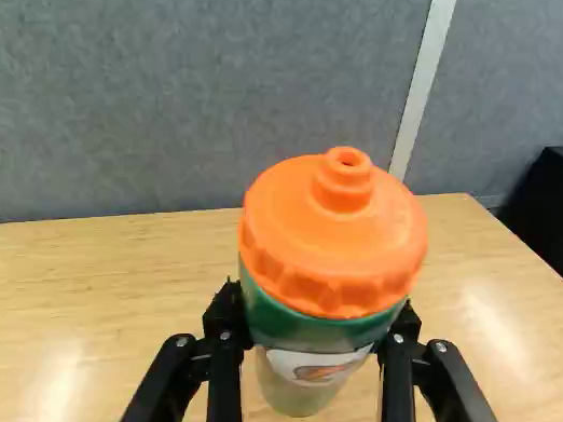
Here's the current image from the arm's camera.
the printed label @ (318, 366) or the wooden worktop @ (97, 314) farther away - The wooden worktop.
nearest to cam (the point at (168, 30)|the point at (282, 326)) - The point at (282, 326).
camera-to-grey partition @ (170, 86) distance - 17.0 inches.
